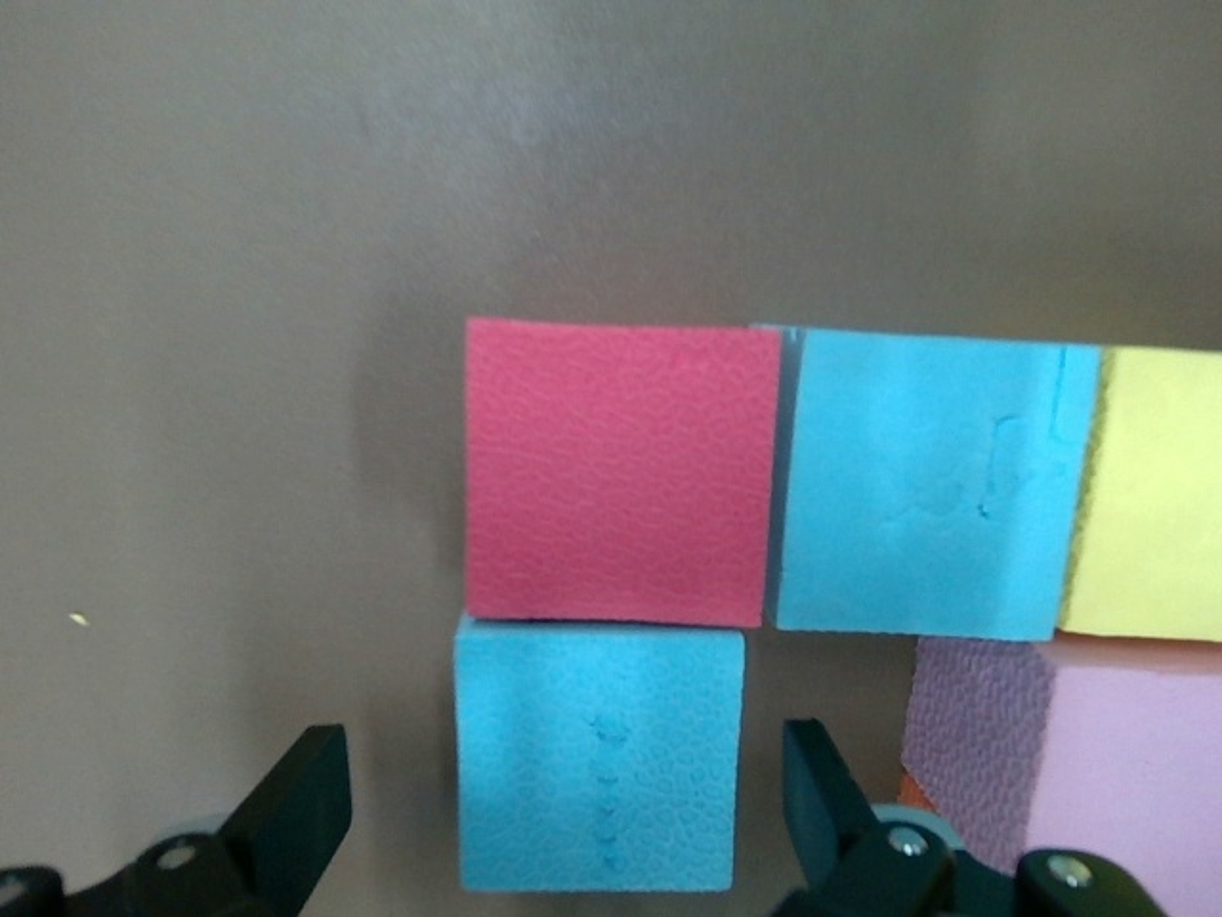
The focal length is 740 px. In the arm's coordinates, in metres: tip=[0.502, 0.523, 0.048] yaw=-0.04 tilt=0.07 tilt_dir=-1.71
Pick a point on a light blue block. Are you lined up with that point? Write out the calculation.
Light blue block: at (598, 755)
Where the gripper would land: (566, 730)
Error right in the image ≈ 0.007 m
Error up in the image ≈ 0.001 m
Image right, in the arm's axes = (cos(yaw), sin(yaw)) = (cos(-0.04), sin(-0.04)) = (0.999, -0.040)
Image up, in the arm's axes = (-sin(yaw), cos(yaw)) = (0.040, 0.999)
Move = error right × image right + error up × image up = 0.007 × (0.999, -0.040) + 0.001 × (0.040, 0.999) = (0.007, 0.001) m
Goal = tip + move = (0.502, 0.523) + (0.007, 0.001) = (0.509, 0.524) m
Length of the move = √(0.007² + 0.001²) = 0.007 m
Lined up (within 0.02 m)? 0.007 < 0.02, so yes
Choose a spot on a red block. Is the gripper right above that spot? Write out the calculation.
Red block: at (623, 476)
Where the gripper would land: (566, 730)
Error right in the image ≈ 0.013 m
Error up in the image ≈ 0.061 m
Image right, in the arm's axes = (cos(yaw), sin(yaw)) = (cos(-0.04), sin(-0.04)) = (0.999, -0.040)
Image up, in the arm's axes = (-sin(yaw), cos(yaw)) = (0.040, 0.999)
Move = error right × image right + error up × image up = 0.013 × (0.999, -0.040) + 0.061 × (0.040, 0.999) = (0.015, 0.060) m
Goal = tip + move = (0.502, 0.523) + (0.015, 0.060) = (0.517, 0.583) m
Length of the move = √(0.015² + 0.060²) = 0.062 m
Lined up (within 0.02 m)? 0.062 ≥ 0.02, so no
